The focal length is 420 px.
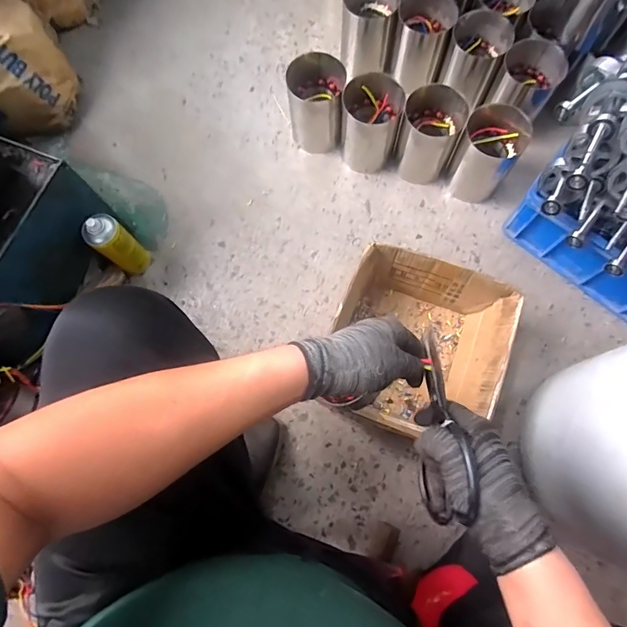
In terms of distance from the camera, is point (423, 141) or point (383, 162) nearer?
point (423, 141)

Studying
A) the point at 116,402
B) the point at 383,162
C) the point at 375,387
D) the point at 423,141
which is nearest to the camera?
the point at 116,402

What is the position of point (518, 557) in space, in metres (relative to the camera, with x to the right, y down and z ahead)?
(0.163, 0.194, 0.327)

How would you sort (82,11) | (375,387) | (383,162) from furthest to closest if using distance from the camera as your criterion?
(82,11)
(383,162)
(375,387)

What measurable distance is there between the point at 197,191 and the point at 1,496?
2.594 ft

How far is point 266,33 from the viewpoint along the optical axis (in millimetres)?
1050

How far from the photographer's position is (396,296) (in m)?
0.852

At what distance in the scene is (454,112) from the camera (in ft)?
2.797

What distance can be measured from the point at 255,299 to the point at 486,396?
482 millimetres

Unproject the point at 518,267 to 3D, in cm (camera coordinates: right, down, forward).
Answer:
(43.4, -9.7, 88.3)

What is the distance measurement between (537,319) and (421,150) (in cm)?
41.7

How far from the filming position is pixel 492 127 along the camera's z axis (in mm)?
857

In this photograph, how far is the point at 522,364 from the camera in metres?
0.822

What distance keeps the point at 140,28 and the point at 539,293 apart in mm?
1149

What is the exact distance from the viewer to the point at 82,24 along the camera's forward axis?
41.73 inches

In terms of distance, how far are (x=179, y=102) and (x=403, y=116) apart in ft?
1.746

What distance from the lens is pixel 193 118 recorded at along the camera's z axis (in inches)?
38.94

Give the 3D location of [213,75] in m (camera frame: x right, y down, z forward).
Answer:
(-0.241, -0.572, 1.025)

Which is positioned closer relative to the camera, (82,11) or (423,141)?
(423,141)

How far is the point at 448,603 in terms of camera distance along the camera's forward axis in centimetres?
61.9

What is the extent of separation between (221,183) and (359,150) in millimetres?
314

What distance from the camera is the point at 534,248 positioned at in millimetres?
872

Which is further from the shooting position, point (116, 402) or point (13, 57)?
point (13, 57)
